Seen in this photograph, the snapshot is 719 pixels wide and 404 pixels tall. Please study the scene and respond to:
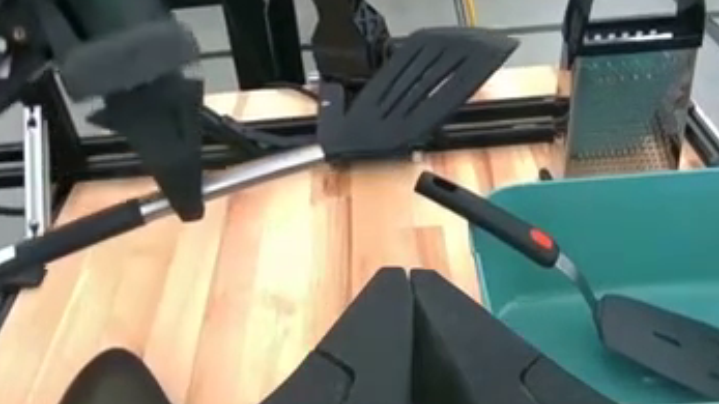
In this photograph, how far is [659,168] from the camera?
0.67 meters

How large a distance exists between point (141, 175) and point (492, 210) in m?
0.47

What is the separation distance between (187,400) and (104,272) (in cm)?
19.9

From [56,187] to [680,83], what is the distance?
68.4cm

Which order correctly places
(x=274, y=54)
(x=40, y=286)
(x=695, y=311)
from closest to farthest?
(x=695, y=311), (x=40, y=286), (x=274, y=54)

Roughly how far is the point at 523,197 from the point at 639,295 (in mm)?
147

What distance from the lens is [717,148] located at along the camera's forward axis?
2.376 ft

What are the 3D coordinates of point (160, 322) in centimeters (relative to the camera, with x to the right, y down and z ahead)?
(-18.4, 11.1, 62.2)

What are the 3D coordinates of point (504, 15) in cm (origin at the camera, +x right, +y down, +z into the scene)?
(68.1, -87.6, 313.0)

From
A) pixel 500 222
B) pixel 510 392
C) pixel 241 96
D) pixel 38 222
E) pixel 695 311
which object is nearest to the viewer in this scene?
pixel 510 392

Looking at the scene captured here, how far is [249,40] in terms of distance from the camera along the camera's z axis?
1.25 meters

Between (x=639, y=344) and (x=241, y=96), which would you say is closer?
(x=639, y=344)

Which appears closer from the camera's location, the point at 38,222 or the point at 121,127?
the point at 121,127

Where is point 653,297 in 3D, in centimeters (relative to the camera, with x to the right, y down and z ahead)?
(25.4, 8.2, 58.3)

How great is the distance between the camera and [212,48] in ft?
10.01

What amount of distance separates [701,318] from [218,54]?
2.66 meters

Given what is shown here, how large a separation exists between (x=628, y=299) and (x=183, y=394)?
37.3cm

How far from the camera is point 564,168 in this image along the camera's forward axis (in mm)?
672

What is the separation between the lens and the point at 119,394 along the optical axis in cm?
50.9

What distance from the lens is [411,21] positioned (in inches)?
123.76

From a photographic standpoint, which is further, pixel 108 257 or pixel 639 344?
pixel 108 257

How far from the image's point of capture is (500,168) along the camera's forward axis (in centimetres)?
75.6

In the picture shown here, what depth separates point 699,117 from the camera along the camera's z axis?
764 millimetres
